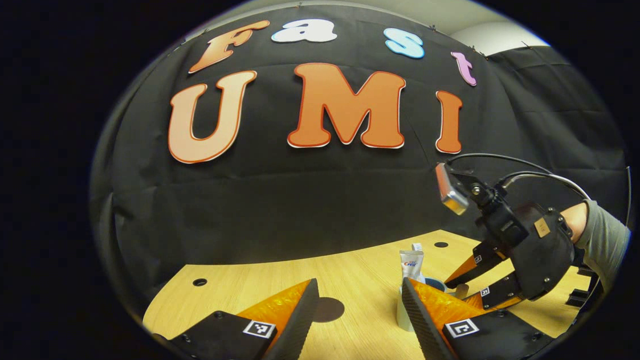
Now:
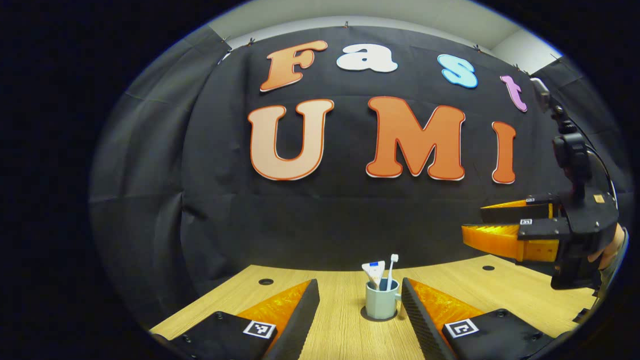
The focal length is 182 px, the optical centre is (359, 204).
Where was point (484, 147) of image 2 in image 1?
[426, 115]
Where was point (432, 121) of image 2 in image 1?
[367, 86]
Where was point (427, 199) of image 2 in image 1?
[361, 170]
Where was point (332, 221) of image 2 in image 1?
[254, 205]
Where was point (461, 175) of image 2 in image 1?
[400, 142]
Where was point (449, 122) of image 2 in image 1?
[387, 88]
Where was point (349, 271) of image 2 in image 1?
[285, 261]
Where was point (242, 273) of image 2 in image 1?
[177, 275]
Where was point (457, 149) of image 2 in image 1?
[396, 115]
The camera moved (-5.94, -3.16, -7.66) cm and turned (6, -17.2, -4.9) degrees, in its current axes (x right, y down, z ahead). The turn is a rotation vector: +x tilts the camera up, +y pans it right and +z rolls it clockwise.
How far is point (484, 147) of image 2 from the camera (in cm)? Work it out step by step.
Match in image 1: (426, 115)
Lens distortion: too large to triangulate
Depth by eye ≈ 60.3 cm
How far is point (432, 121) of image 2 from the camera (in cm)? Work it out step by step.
Match in image 1: (367, 86)
Lens distortion: too large to triangulate
Depth by eye ≈ 56.4 cm
